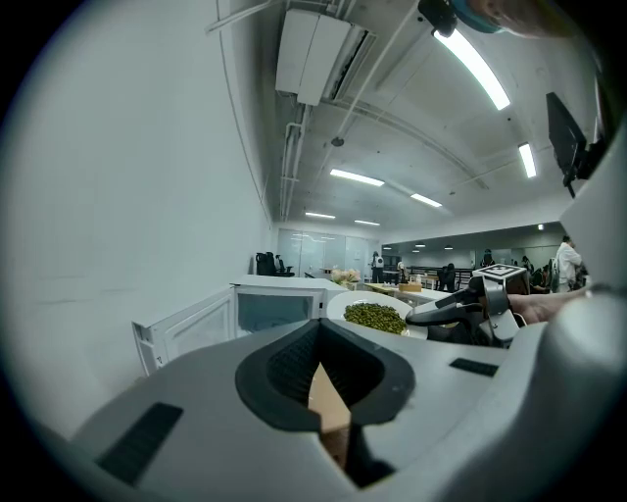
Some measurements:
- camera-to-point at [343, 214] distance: 5.74 meters
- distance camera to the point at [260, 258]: 2.34 meters
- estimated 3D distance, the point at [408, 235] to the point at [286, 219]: 4.68 meters
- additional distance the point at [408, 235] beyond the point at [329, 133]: 2.69 meters
